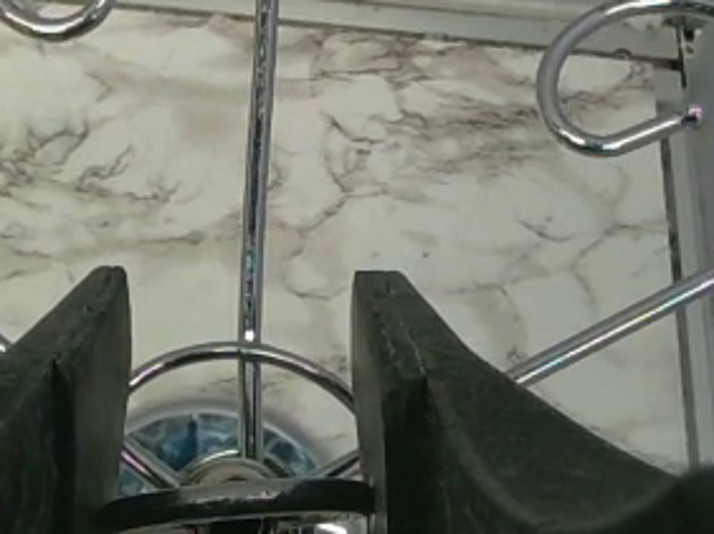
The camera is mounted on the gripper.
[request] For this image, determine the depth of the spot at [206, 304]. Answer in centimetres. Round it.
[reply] 49cm from the camera.
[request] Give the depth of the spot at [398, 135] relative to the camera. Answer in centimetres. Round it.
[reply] Looks like 54cm.
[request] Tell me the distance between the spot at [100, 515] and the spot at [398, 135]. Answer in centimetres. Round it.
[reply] Around 44cm.
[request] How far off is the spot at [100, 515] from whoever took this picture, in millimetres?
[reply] I'd say 114mm.
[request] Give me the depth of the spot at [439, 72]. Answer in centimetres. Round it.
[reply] Around 55cm.
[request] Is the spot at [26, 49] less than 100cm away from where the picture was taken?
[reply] yes
